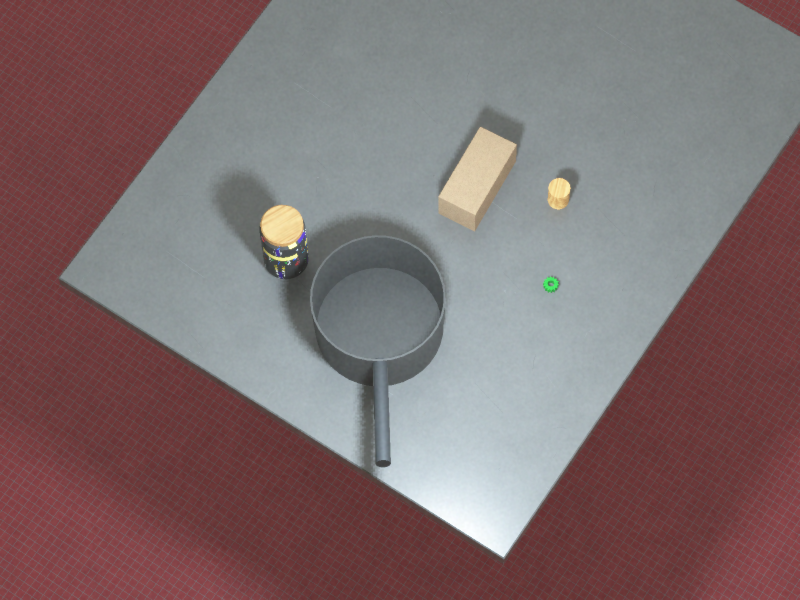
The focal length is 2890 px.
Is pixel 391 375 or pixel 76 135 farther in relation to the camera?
pixel 76 135

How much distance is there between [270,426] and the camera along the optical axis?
5097 mm

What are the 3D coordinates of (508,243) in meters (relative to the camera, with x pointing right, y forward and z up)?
(0.166, 4.414, 0.086)

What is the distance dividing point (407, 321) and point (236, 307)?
260mm

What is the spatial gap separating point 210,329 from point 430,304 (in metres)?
0.33

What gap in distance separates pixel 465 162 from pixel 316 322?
0.36 metres

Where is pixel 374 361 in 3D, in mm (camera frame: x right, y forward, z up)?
(-37, 4225, -90)

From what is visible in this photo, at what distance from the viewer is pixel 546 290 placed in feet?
14.38

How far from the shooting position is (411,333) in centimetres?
435.6

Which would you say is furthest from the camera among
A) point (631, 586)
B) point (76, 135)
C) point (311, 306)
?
point (76, 135)

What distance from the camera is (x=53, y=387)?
5130mm

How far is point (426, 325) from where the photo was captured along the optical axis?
436.1 centimetres

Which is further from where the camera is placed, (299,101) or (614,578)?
(614,578)

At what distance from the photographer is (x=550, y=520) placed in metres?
5.03

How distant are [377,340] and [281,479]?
0.77m

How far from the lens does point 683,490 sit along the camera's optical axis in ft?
16.55

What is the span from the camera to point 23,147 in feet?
17.41
